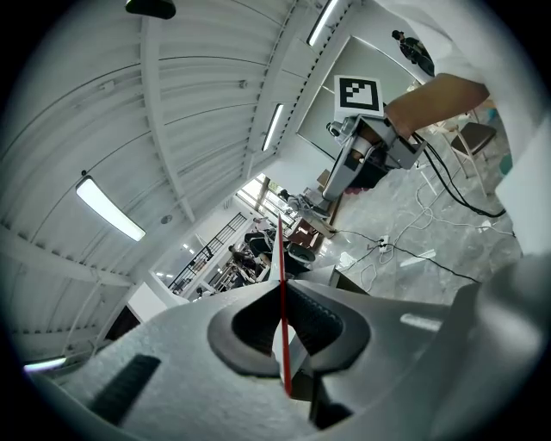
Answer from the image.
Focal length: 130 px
The point at x=257, y=102 is at a depth of 6.6 ft.
The point at x=176, y=283 has a depth from the camera of 19.8 ft.
From the point at x=257, y=102 to the point at x=339, y=210 it is 11.0 ft.
In the real scene, the point at x=300, y=140 and the point at x=314, y=119 are separated by 2.9 ft, point to point.
Of the point at x=306, y=203 and the point at x=339, y=210, the one in front from the camera's view is the point at x=306, y=203.
